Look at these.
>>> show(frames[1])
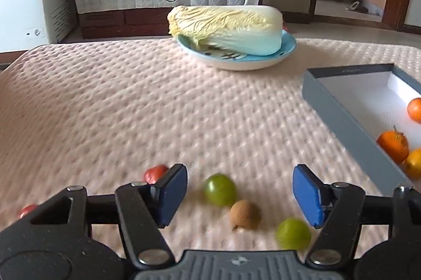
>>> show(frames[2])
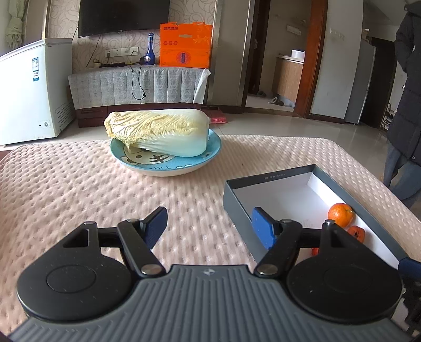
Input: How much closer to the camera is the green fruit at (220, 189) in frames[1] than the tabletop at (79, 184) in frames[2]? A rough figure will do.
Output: 4 cm
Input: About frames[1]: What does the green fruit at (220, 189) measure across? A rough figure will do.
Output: about 3 cm
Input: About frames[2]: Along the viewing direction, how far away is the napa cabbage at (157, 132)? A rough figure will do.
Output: about 31 cm
